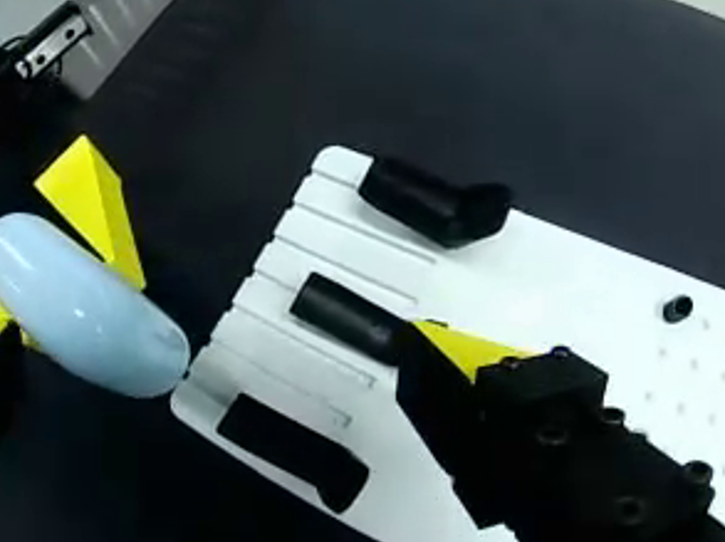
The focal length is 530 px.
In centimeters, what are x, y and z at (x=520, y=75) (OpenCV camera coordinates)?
(9.2, -10.1, 26.8)

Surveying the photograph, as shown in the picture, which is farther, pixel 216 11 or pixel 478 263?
pixel 216 11

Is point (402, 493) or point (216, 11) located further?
point (216, 11)

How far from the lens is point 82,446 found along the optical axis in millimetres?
232

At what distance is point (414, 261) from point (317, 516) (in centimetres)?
12.2

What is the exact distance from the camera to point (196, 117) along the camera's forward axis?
0.290 m

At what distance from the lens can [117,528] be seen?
0.711ft

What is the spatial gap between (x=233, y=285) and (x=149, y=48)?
0.193 metres

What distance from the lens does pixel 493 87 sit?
0.878 ft

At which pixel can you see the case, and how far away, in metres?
(80,305), 0.091 metres

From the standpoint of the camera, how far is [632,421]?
204 mm

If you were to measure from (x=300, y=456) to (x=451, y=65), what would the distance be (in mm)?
214

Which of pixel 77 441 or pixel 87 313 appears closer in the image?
pixel 87 313

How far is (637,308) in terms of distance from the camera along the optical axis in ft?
0.718

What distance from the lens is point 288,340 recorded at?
0.237 m

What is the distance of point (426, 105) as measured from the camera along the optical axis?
27.1cm

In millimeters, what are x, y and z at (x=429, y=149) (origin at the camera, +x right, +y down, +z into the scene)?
(35, -60, 262)

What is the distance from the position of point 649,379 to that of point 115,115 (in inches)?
13.45
